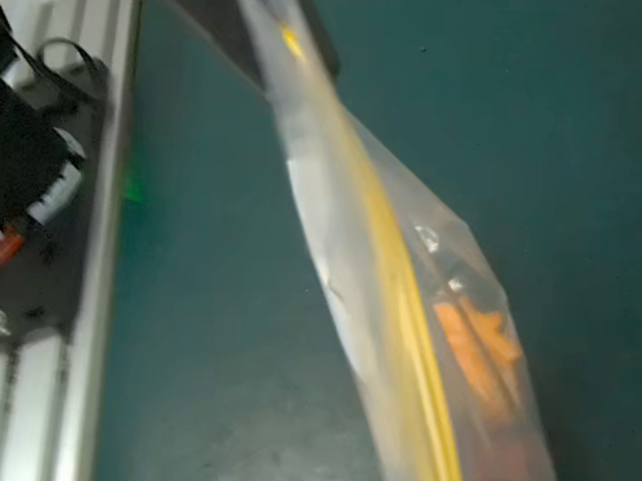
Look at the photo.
Q1. Tell me the distance from the viewpoint to the spot at x=608, y=69. Answer in millimeters.
A1. 352

Q2. Tell me the distance from the viewpoint to the spot at x=236, y=223. Answer in millimeters.
A2. 397

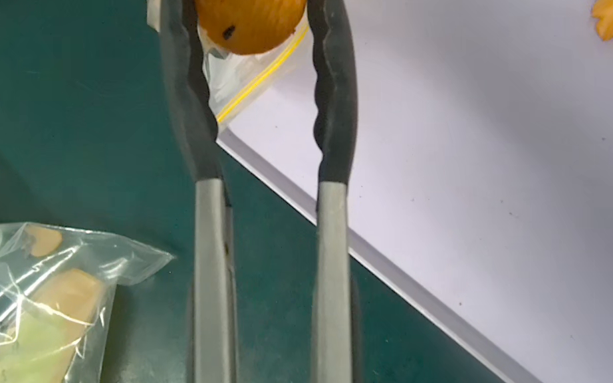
Q3. Tell me the distance from the viewpoint to the spot at x=135, y=286. Answer in millimeters.
A3. 283

Q4. Tell me the distance from the viewpoint to the spot at x=466, y=192. Answer in millimeters.
A4. 266

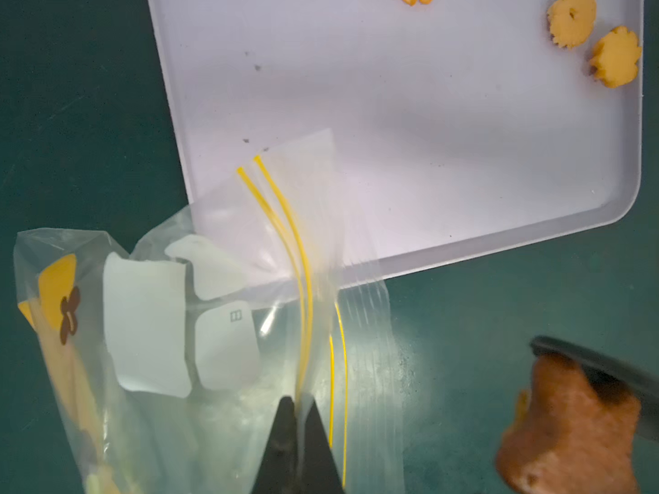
Q5. Tell me the distance from the viewpoint to the spot at x=19, y=301. Answer in millimeters.
A5. 172

Q6. Tell me the distance from the viewpoint to the lavender tray seen at x=430, y=147. Answer in millimeters.
A6. 244

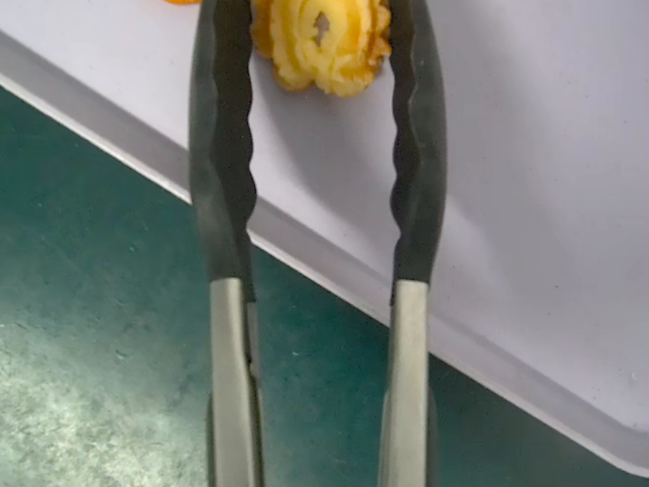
Q7. Tell me the distance from the viewpoint to the tray seen at x=581, y=261. Answer in millimeters.
A7. 163

Q8. Tell me the distance from the viewpoint to the yellow swirl cookie seen at x=322, y=20. Answer in millimeters.
A8. 144

